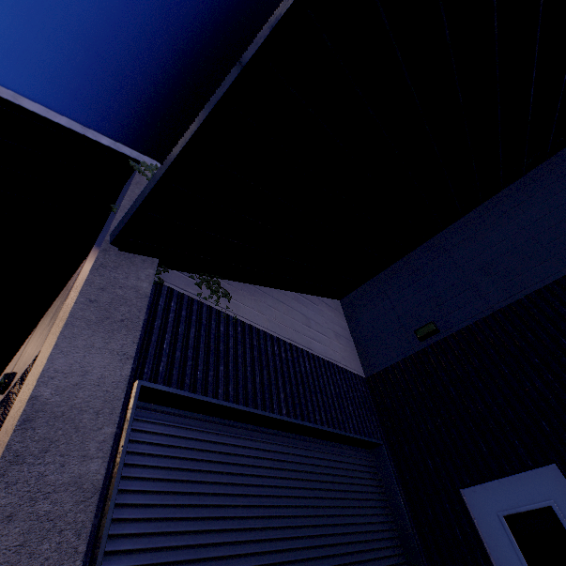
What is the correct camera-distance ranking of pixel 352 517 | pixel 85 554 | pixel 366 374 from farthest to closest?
pixel 366 374, pixel 352 517, pixel 85 554

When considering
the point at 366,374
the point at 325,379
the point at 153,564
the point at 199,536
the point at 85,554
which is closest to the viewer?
the point at 85,554

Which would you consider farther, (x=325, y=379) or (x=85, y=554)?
(x=325, y=379)

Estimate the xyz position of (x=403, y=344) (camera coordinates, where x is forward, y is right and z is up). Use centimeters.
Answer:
(697, 281, -145)

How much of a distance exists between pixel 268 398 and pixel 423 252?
5.58 meters

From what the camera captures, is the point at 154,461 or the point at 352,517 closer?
the point at 154,461

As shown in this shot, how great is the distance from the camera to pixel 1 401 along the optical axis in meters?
5.81

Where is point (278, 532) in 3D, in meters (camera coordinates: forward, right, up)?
(3.61, -0.05, -2.97)

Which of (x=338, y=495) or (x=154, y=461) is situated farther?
(x=338, y=495)

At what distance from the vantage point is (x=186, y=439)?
3.45 metres

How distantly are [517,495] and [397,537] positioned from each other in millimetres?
2041

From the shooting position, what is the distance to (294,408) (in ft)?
15.7

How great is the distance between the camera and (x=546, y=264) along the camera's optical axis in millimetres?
5617

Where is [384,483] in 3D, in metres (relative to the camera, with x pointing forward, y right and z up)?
(5.64, 1.91, -3.77)

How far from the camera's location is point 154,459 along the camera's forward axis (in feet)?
10.2

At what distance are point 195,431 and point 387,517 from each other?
3.99 meters

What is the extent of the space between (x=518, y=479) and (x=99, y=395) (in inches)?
240

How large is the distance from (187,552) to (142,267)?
3.06 m

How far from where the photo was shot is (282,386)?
488 centimetres

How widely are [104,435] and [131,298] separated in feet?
4.90

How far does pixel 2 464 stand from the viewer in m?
2.07

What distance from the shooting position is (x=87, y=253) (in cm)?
675

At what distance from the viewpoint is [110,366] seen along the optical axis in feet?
9.62
